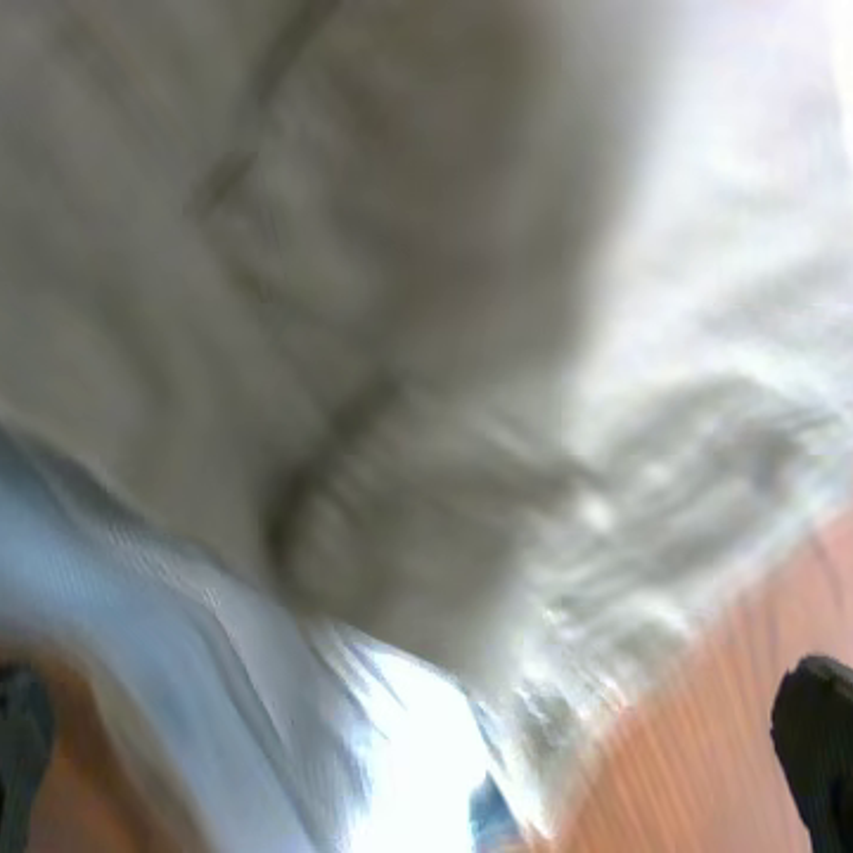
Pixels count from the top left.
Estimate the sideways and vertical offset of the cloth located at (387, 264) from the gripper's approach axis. left 0.5 cm and up 3.7 cm
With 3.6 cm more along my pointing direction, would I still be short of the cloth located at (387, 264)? yes
